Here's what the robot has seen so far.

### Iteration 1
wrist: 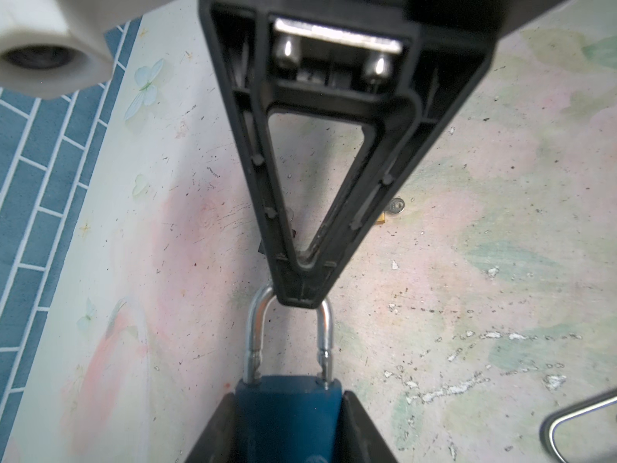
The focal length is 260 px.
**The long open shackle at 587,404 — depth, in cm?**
15.3 centimeters

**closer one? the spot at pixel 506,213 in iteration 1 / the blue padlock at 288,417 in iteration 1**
the blue padlock at 288,417 in iteration 1


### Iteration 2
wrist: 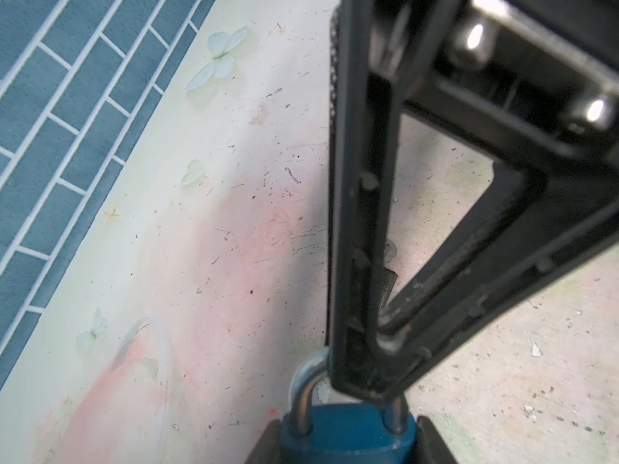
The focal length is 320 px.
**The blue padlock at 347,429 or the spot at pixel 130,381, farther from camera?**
the spot at pixel 130,381

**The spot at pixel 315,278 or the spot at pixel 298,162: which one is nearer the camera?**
the spot at pixel 315,278


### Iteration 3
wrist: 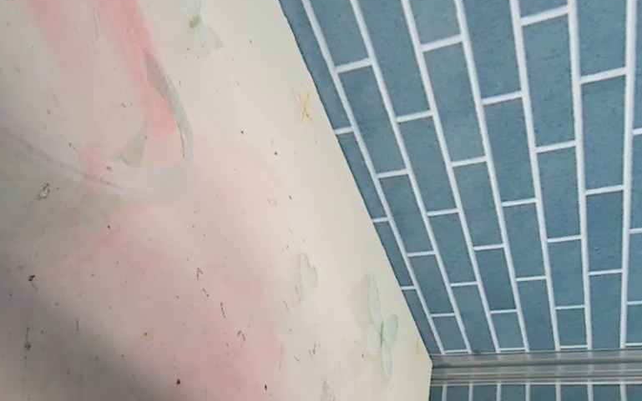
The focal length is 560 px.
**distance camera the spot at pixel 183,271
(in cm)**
32.3 centimeters

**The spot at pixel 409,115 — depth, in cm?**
57.4 centimeters

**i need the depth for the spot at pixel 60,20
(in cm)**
27.5 centimeters

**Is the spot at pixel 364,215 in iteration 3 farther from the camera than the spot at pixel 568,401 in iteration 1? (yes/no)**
yes

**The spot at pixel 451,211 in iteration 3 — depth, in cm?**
64.5 centimeters


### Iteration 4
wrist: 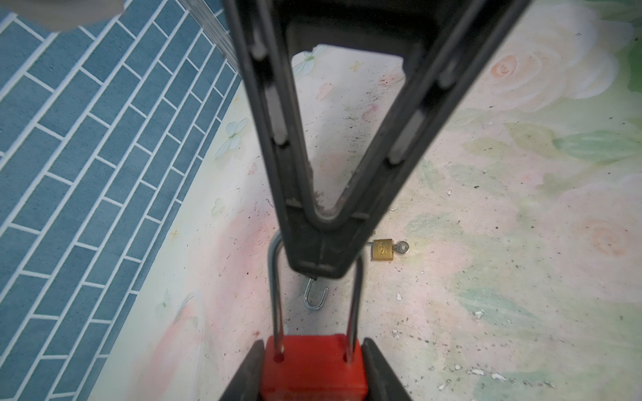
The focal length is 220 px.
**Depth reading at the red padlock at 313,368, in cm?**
8.3 centimeters

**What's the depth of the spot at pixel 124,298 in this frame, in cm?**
49.5 centimeters

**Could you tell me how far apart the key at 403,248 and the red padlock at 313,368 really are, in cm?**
18.0 centimeters

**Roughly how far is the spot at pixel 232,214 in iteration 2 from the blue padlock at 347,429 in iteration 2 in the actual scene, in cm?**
28.3 centimeters

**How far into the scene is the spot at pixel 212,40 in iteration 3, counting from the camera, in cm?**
39.0 centimeters

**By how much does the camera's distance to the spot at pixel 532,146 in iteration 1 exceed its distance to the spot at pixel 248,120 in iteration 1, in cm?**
13.7 centimeters

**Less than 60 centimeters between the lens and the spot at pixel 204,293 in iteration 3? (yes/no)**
yes

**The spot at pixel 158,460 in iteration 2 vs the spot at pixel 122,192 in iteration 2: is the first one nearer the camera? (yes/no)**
yes

